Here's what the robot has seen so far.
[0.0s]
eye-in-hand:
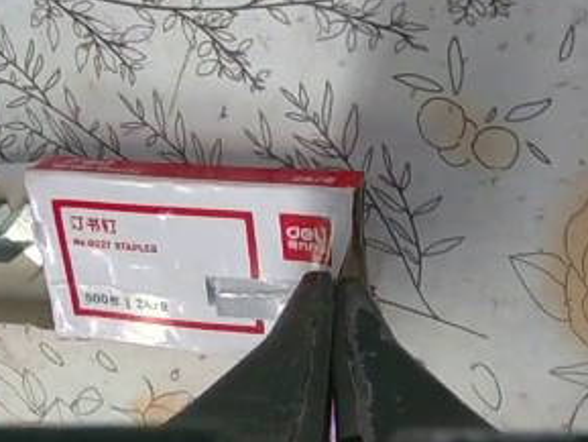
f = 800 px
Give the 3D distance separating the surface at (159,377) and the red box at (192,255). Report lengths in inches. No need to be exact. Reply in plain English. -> Close to 2 inches.
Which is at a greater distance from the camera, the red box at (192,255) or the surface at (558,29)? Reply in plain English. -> The red box at (192,255) is further.
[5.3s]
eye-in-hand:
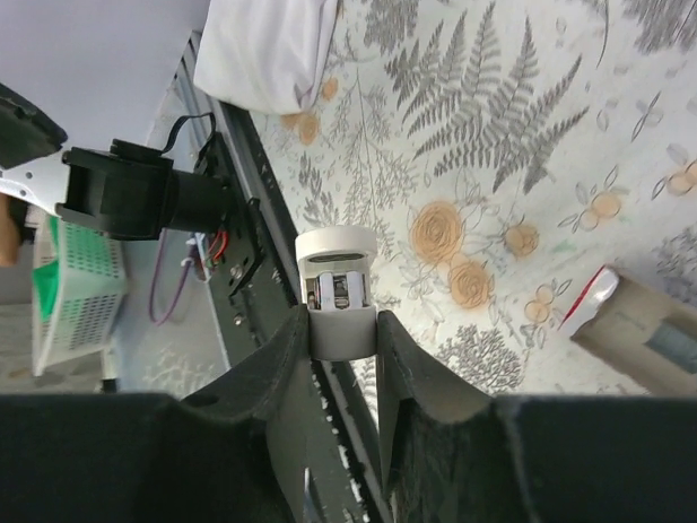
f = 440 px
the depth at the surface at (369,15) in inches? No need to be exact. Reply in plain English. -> Approximately 13 inches.
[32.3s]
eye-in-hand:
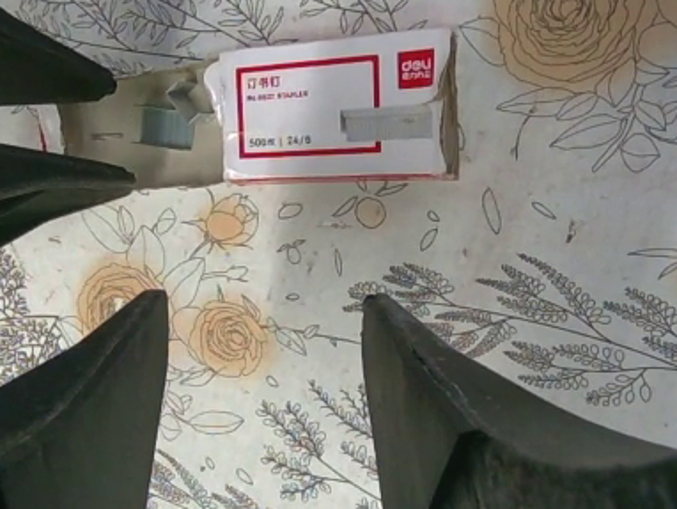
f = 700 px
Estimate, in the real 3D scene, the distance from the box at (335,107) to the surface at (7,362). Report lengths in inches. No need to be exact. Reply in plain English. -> Best guess: 7 inches.
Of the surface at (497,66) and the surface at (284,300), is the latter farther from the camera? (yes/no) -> Yes
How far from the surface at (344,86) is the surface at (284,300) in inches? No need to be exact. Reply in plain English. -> Around 3 inches, point to point.
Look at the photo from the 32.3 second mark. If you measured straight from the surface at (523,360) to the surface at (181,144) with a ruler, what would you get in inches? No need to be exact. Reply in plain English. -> About 5 inches, straight-line.
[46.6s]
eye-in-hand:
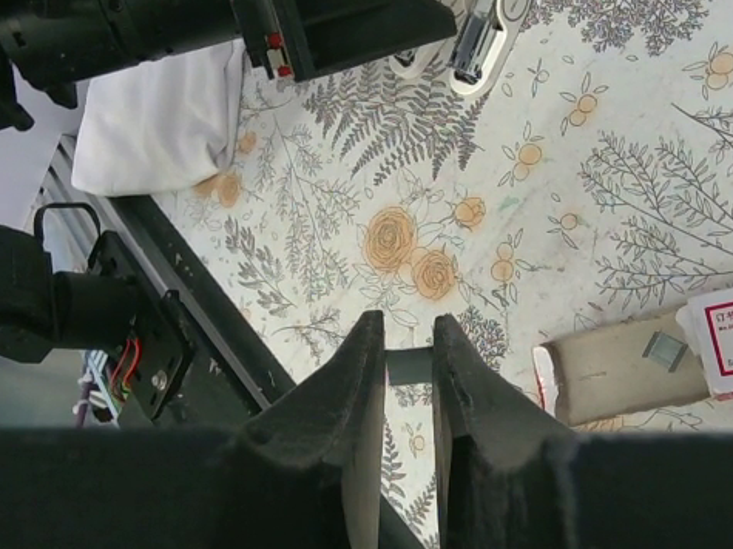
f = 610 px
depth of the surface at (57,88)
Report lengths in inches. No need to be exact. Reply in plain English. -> Roughly 12 inches.
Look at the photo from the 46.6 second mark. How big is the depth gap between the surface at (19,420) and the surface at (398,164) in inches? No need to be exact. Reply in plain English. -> I'd say 13 inches.
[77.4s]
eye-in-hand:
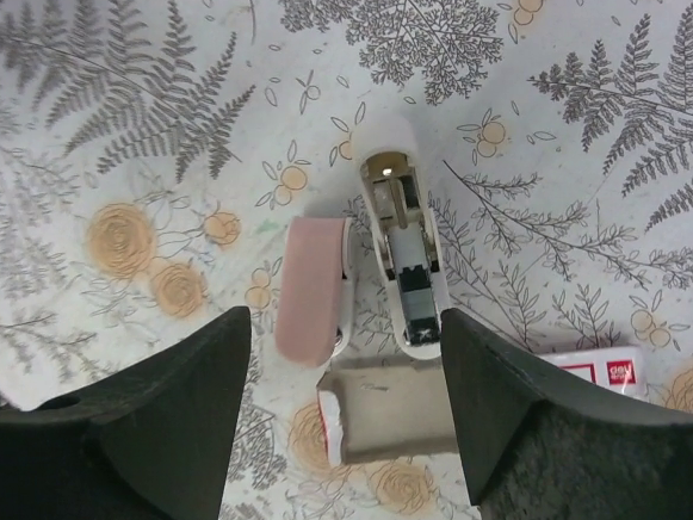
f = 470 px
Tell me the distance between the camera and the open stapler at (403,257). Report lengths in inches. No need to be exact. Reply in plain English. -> Looks like 8 inches.
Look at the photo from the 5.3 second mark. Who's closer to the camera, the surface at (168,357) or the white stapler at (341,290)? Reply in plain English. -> The white stapler at (341,290), I think.
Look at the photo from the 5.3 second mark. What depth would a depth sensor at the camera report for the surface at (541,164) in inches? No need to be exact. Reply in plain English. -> Roughly 9 inches.
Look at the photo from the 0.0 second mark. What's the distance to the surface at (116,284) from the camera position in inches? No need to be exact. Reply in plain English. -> I'd estimate 6 inches.
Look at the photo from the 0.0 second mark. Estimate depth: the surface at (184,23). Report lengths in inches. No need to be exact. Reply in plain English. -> Roughly 6 inches.
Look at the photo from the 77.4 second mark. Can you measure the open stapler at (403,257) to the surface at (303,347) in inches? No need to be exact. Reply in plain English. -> That's roughly 2 inches.
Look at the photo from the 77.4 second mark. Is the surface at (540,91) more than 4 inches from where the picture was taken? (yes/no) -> Yes
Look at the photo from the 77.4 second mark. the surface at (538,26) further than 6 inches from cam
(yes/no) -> Yes
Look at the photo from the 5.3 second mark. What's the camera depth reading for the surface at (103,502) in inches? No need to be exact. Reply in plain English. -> It's about 1 inch away.
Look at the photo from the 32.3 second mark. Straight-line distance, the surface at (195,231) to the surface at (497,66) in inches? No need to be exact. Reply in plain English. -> About 4 inches, straight-line.
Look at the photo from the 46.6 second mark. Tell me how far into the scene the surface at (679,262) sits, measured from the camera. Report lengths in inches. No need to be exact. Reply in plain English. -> Approximately 10 inches.
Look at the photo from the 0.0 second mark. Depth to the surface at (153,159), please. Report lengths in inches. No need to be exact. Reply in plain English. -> Its depth is about 7 inches.
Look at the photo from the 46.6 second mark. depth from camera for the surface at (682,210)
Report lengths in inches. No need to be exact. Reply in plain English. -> It's 10 inches away.
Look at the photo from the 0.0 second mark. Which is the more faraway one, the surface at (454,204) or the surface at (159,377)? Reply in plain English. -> the surface at (159,377)
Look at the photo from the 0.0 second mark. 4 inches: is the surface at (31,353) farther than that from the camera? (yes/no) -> Yes
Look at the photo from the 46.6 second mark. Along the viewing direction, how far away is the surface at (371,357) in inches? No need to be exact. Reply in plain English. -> It's 4 inches away.
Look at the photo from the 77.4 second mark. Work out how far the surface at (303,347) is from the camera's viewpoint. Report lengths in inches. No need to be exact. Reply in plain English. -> Close to 7 inches.
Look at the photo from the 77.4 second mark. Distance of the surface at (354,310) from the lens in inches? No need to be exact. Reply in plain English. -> The surface at (354,310) sits about 9 inches away.
